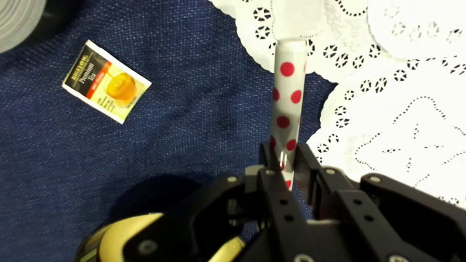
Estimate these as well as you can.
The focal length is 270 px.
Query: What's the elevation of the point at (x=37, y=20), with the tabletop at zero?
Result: 4.6 cm
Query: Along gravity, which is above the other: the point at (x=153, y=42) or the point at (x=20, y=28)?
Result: the point at (x=20, y=28)
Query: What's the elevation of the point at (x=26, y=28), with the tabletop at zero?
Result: 4.6 cm
